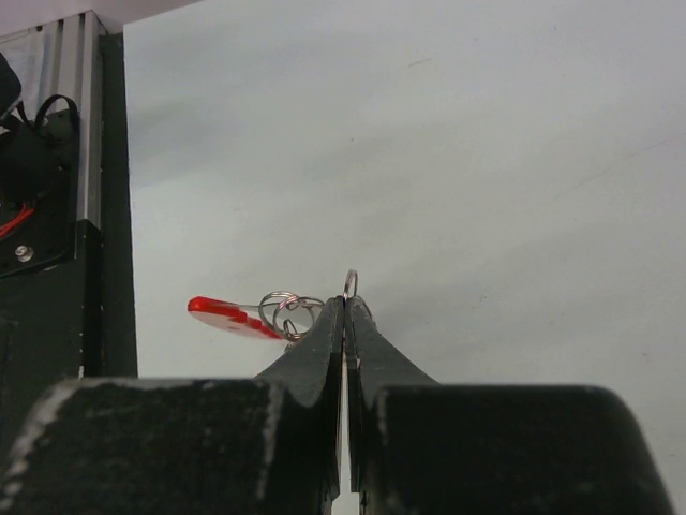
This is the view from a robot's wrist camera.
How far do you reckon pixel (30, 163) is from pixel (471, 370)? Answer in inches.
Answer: 16.1
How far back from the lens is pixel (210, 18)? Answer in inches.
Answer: 20.6
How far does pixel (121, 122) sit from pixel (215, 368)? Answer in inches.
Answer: 12.5
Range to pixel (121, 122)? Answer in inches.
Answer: 17.9
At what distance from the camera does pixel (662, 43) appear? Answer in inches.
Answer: 16.0
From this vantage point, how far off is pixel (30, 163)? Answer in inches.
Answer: 14.5
